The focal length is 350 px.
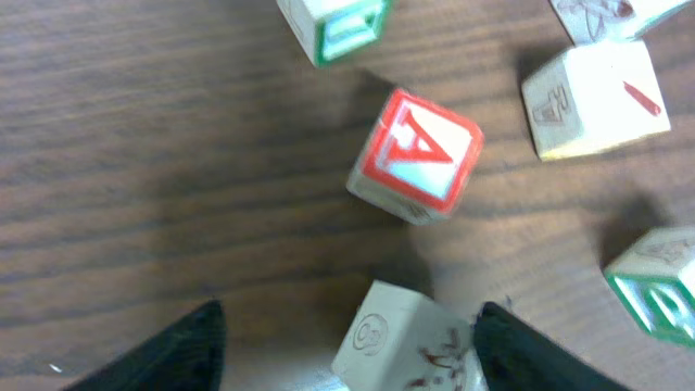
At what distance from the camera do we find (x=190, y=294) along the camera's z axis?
0.12 metres

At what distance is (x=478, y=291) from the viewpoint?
131 millimetres

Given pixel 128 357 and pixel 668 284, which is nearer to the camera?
pixel 128 357

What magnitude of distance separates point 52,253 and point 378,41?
0.459 feet

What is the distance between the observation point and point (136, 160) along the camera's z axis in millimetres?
124

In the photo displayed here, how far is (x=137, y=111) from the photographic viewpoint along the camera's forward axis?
12.6 cm

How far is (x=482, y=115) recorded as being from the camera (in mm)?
143

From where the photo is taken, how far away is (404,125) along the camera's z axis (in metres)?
0.10

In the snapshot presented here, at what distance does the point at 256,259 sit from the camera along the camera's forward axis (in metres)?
0.12

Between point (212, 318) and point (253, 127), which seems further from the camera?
point (253, 127)

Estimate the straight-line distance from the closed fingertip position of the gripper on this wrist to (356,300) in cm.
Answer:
3.0

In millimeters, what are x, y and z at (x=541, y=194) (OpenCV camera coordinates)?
(77, -1, 141)

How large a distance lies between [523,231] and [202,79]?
0.14 meters

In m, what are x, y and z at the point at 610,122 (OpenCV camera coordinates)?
(0.087, -0.025, 0.116)

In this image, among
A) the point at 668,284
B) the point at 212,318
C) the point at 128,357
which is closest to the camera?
the point at 128,357

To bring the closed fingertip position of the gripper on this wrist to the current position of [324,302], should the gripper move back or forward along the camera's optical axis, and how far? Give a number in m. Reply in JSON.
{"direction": "forward", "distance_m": 0.029}

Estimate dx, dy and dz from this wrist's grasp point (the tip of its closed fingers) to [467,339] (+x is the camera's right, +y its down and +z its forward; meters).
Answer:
(0.034, 0.007, 0.004)

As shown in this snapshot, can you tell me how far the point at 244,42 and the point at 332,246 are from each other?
85mm

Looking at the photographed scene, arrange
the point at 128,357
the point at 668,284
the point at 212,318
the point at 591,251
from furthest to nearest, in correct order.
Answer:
the point at 591,251, the point at 668,284, the point at 212,318, the point at 128,357

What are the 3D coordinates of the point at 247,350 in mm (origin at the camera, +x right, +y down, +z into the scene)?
(-35, 52, 118)

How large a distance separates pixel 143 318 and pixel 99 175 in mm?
52

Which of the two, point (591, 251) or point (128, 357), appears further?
point (591, 251)

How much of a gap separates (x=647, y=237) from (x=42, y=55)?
0.24 meters

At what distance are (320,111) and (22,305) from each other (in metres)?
0.12

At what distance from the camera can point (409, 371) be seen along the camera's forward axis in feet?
0.32

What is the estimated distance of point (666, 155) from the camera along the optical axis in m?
0.15

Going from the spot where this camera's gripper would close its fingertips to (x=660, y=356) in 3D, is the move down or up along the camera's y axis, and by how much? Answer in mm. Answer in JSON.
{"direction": "down", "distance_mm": 29}
